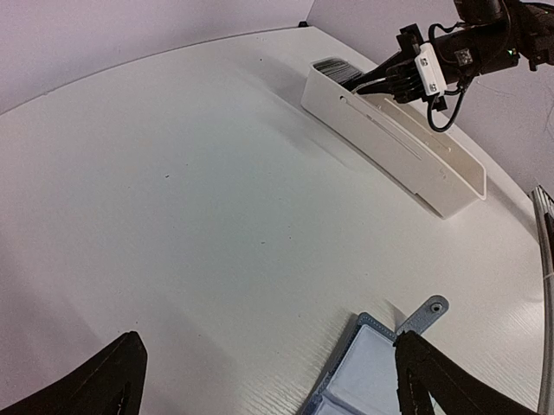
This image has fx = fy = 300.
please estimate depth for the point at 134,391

8 cm

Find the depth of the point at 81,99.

27 cm

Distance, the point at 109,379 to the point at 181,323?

11 cm

